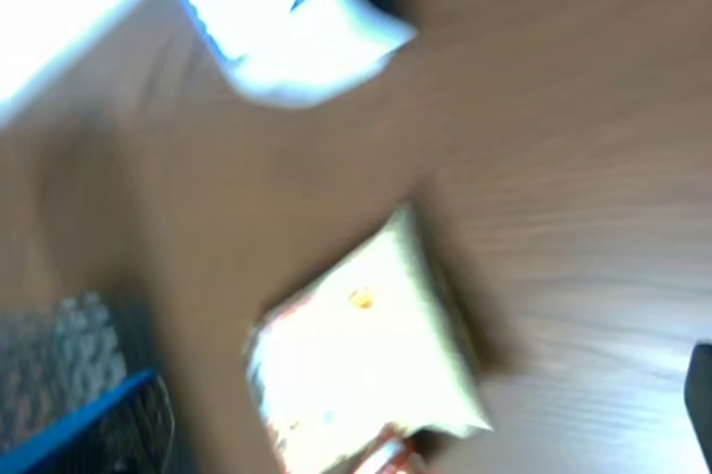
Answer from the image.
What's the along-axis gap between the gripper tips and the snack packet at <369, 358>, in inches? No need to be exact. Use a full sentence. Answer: The snack packet at <369, 358> lies ahead of the gripper tips, along the gripper axis, by 7 inches.
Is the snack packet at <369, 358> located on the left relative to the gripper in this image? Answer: yes
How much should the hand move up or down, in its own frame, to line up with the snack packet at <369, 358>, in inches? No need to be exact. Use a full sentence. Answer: The TCP, moving up or down in the gripper's frame to center on the snack packet at <369, 358>, needs to go 5 inches down.
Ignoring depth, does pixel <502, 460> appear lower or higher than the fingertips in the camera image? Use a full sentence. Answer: In the camera image, pixel <502, 460> appears lower than the fingertips.
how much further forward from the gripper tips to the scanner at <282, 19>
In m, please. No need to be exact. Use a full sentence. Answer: For the fingertips to be even with the scanner at <282, 19>, the arm must advance 0.20 meters.
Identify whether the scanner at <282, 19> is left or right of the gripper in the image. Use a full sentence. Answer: Aligning the TCP with the scanner at <282, 19> requires a shift to the left.
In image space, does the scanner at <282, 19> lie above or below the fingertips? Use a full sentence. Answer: The scanner at <282, 19> appears above the fingertips in the photo.
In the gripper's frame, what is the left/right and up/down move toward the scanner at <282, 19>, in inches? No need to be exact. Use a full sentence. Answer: To center the scanner at <282, 19> on the tool axis, the gripper moves 3 inches left and 2 inches up.
